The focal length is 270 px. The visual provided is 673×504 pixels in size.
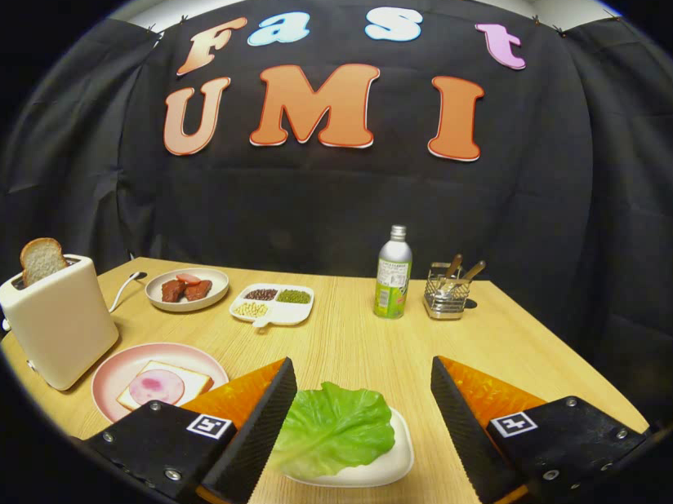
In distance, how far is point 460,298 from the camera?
50.0 cm

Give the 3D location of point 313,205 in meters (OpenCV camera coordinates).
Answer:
(-0.070, -0.155, 0.777)

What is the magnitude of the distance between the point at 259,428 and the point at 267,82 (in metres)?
0.932

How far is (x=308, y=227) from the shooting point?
0.799 m

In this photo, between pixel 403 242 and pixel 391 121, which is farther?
pixel 391 121

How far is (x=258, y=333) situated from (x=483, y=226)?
68.8 cm

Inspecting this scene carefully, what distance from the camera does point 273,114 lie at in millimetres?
701

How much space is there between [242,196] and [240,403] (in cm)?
80.5

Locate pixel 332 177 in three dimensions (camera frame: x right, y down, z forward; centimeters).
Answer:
(-1.6, -24.6, 74.4)

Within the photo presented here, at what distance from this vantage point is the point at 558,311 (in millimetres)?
658

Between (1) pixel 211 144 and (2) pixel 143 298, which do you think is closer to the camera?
(2) pixel 143 298

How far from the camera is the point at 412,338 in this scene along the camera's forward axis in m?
0.453

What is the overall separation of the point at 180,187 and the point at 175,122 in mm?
297

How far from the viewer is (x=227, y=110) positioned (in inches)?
28.20

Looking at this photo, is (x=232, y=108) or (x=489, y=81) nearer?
(x=489, y=81)

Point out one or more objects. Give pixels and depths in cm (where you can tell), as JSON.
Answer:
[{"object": "pink plate", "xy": [118, 369]}, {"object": "green-labelled bottle", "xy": [394, 273], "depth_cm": 48.5}, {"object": "leafy greens", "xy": [334, 430]}, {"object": "white tray", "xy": [390, 462]}, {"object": "cream toaster", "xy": [60, 320]}, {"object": "wooden worktop", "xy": [358, 341], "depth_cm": 44.7}]

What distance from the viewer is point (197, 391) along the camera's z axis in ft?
0.848

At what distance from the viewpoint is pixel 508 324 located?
0.464m
